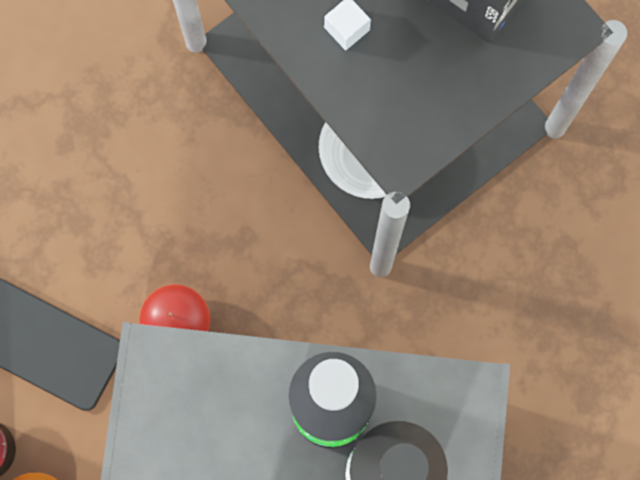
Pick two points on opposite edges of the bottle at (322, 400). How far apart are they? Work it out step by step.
Actual size ≈ 5.8 cm
Edges: (289, 400), (375, 400)
Size in the image = 375 - 289 = 86 px
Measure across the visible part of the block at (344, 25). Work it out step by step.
Actual size ≈ 2.9 cm
Edges: (333, 35), (361, 11)
Size in the image = √((361 - 333)² + (35 - 11)²) = 37 px
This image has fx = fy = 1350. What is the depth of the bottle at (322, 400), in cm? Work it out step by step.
Depth = focal length × actual size / size in the image = 1350 × 5.8 / 86 = 91.0 cm
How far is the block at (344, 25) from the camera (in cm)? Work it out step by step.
Depth = focal length × actual size / size in the image = 1350 × 2.9 / 37 = 105.8 cm
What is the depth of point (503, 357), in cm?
134.3
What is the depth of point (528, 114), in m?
1.38
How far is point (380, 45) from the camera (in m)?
1.10
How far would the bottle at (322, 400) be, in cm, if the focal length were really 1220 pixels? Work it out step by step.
Depth = focal length × actual size / size in the image = 1220 × 5.8 / 86 = 82.3 cm
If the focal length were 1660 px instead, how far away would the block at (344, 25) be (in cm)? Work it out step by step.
Depth = focal length × actual size / size in the image = 1660 × 2.9 / 37 = 130.1 cm
